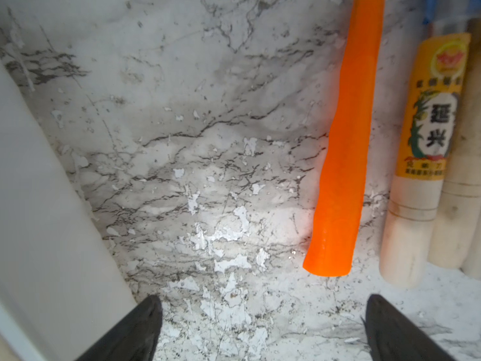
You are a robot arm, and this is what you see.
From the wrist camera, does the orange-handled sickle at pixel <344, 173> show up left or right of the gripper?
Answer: right
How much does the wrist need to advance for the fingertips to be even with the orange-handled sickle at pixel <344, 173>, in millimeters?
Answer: 49
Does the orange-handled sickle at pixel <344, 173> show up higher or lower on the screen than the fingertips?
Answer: higher
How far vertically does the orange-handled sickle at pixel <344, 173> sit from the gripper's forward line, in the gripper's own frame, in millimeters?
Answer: up by 39
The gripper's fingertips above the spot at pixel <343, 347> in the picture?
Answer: yes
